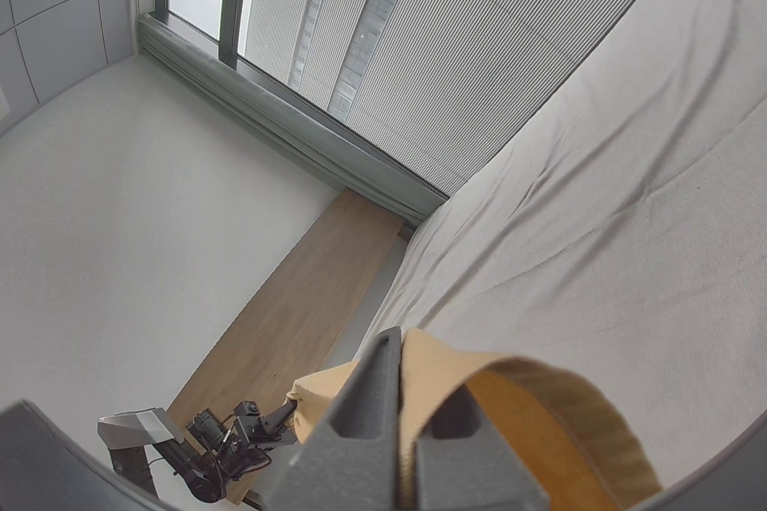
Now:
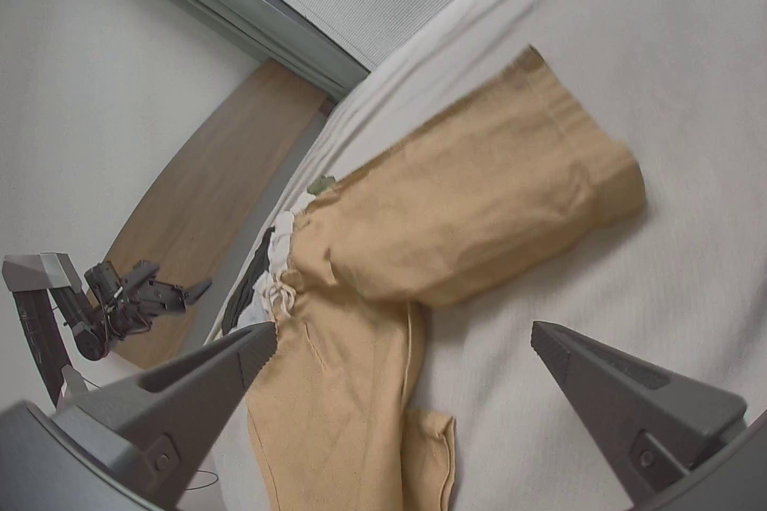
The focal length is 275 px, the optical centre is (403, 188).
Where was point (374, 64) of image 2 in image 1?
[449, 188]
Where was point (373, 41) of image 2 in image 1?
[442, 161]
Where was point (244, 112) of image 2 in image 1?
[325, 244]
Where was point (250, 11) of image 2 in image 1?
[324, 145]
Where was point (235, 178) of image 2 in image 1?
[319, 313]
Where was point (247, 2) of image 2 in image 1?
[320, 137]
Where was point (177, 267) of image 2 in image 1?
[260, 402]
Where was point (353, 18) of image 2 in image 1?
[423, 145]
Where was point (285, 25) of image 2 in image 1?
[358, 158]
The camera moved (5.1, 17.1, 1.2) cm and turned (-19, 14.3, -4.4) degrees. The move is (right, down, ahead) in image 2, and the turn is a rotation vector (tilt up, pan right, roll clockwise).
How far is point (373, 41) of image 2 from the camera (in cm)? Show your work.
Match in image 1: (442, 161)
Lens distortion: too large to triangulate
Depth by eye ≈ 125.2 cm
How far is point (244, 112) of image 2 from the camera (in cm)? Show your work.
Match in image 1: (325, 244)
Lens distortion: too large to triangulate
Depth by eye ≈ 115.4 cm
